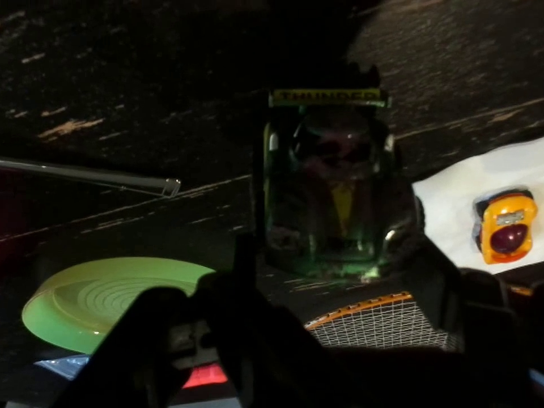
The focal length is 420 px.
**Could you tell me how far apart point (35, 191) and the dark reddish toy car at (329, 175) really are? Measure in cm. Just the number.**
17.3

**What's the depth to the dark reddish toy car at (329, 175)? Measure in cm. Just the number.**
13.4

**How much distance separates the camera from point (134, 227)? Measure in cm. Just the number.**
25.8

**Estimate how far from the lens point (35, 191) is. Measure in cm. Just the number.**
22.3

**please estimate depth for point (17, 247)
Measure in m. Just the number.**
0.267

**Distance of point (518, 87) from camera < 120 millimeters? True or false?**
False.

